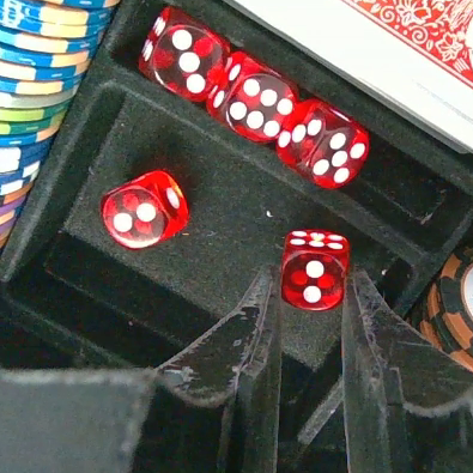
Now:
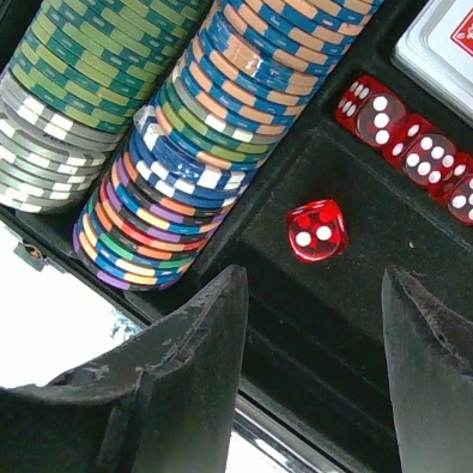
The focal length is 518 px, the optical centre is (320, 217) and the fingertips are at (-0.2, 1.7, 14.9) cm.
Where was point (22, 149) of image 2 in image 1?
out of view
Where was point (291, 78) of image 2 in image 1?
[43, 14]
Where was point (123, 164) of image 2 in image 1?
out of view
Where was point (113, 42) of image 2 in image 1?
out of view
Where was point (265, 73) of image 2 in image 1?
[0, 10]
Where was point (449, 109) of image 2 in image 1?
[280, 38]
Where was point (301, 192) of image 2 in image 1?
[126, 165]
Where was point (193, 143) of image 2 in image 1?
out of view
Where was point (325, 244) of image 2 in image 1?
[151, 226]
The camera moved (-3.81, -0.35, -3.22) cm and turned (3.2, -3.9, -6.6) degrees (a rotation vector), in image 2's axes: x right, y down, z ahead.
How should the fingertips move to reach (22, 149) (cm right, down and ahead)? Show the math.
Match in image 1: out of view, so can't triangulate
Depth by eye ≈ 15.4 cm
Right of the camera = (x - centre x) * depth / focal length = (22 - 320) * 15.4 / 518 = -8.9 cm
Down from the camera = (y - centre y) * depth / focal length = (149 - 217) * 15.4 / 518 = -2.0 cm
Offset = (right, down, depth) - fingertips = (-8.9, -2.0, 15.4) - (-0.2, 1.7, 14.9) = (-8.7, -3.7, 0.5) cm
If I closed now, would that point be between the fingertips? no
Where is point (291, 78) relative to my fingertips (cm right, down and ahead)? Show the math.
Match in image 1: (43, 14)
Lens distortion: small
Without the rotation = (43, 14) rotated by (-3.2, 3.9, 6.6) degrees = (114, 26)
Disparity in x = 114 - 291 = -177 px
Pixels from centre = 114 - 320 = -206 px
Depth = (focal length * move right - pixels from centre * move ahead) / disparity = (518 * (-3.81) - (-206) * (-3.22)) / (-177) = (-1973.58 - 663.32) / (-177) = -2636.9 / (-177) = 14.9 cm
Right of the camera = (x - centre x) * depth / focal length = (291 - 320) * 14.9 / 518 = -0.8 cm
Down from the camera = (y - centre y) * depth / focal length = (78 - 217) * 14.9 / 518 = -4.0 cm
Offset = (right, down, depth) - fingertips = (-0.8, -4.0, 14.9) - (-0.2, 1.7, 14.9) = (-0.6, -5.7, 0.0) cm
If I closed now, would that point be between the fingertips? no
